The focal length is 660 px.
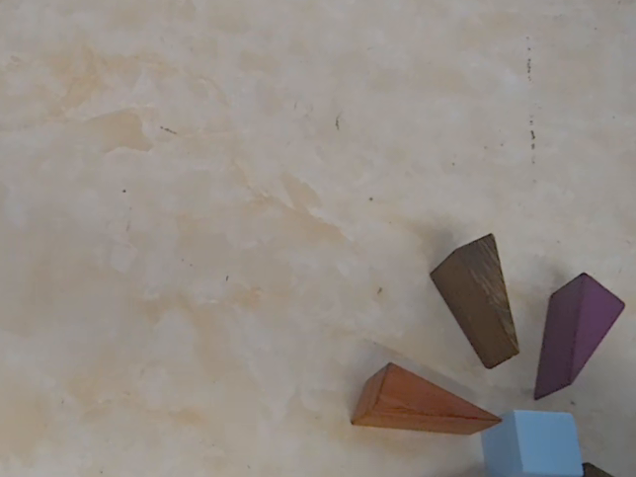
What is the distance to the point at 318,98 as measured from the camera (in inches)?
17.47

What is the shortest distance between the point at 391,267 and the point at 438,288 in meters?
0.03

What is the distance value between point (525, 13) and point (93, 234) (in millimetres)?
337

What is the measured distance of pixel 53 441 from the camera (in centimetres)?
29.8

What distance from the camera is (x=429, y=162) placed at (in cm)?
44.7

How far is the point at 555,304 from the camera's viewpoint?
1.375 feet

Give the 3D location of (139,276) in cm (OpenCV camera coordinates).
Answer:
(-9.6, 1.9, 35.1)

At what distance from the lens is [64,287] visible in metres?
0.33

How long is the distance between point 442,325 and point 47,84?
262 millimetres

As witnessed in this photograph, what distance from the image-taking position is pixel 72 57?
0.40m

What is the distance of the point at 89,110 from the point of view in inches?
15.21

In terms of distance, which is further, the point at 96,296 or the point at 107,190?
the point at 107,190

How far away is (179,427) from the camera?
1.061ft

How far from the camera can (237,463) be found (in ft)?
1.07

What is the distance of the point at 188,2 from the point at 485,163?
0.21 meters

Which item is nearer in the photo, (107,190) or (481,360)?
(107,190)

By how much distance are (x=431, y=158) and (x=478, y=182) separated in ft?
0.10

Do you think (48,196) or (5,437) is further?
(48,196)

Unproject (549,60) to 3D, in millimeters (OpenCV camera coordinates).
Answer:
(140, -105, 517)

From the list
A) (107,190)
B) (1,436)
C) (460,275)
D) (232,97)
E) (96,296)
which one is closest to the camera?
(1,436)

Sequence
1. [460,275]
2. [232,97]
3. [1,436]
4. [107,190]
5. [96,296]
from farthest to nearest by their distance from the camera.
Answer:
[232,97], [460,275], [107,190], [96,296], [1,436]

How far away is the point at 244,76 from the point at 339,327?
0.16 metres

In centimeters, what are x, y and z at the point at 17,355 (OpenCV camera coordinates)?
(-15.1, 5.5, 30.9)
